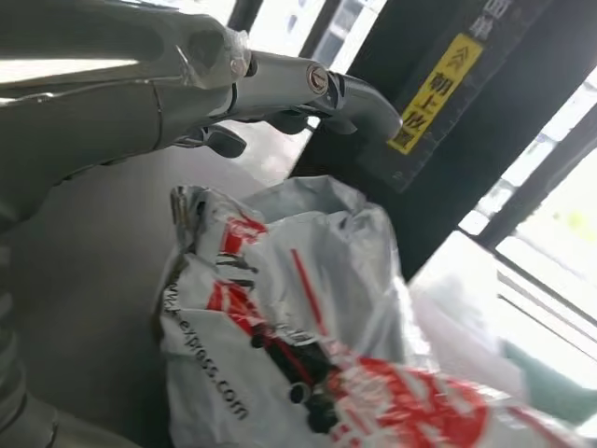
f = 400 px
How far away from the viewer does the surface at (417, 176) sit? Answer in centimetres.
Its depth is about 30.6 centimetres.

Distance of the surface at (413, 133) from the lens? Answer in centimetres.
29.6 centimetres.

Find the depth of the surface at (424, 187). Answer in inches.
Its depth is about 12.1 inches.

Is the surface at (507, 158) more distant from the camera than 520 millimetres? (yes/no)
No

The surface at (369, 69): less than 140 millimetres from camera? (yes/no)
No

